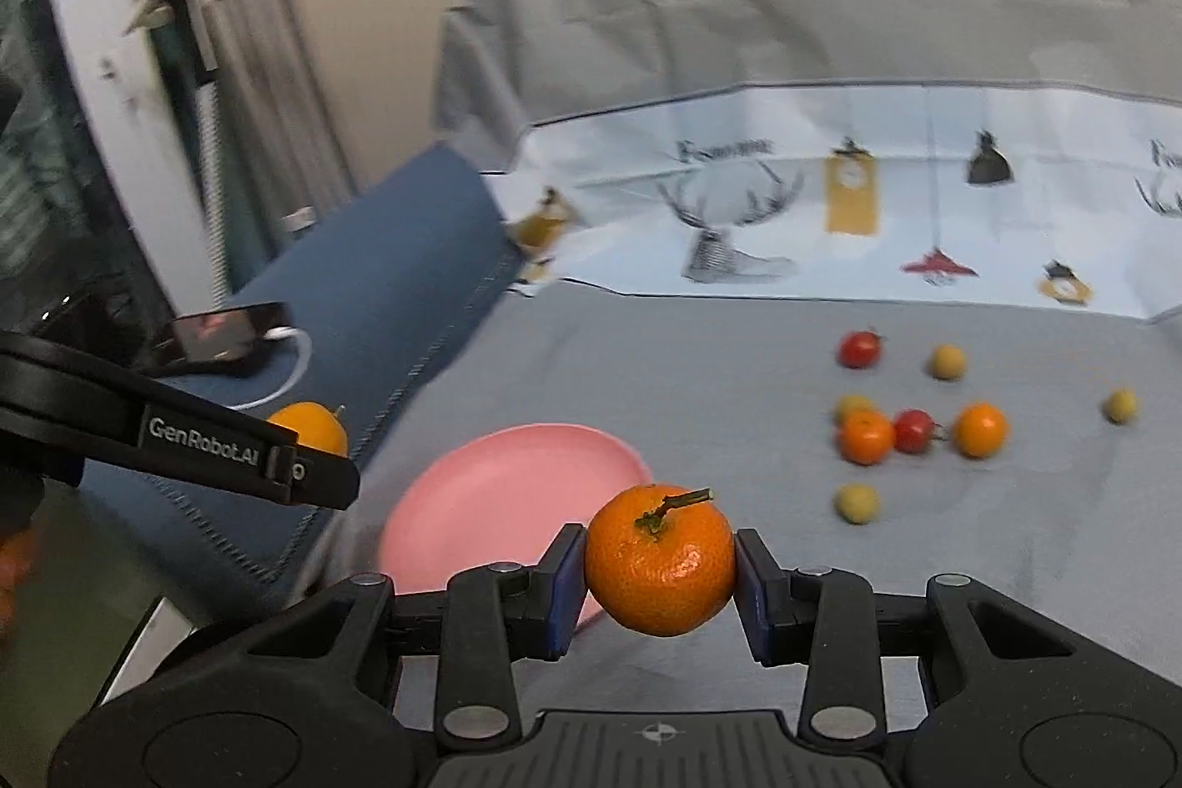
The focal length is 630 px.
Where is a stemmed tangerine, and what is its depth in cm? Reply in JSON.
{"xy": [658, 560], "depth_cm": 12.5}
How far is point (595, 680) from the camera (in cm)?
33.5
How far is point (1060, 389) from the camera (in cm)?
43.6
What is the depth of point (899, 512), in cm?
39.0
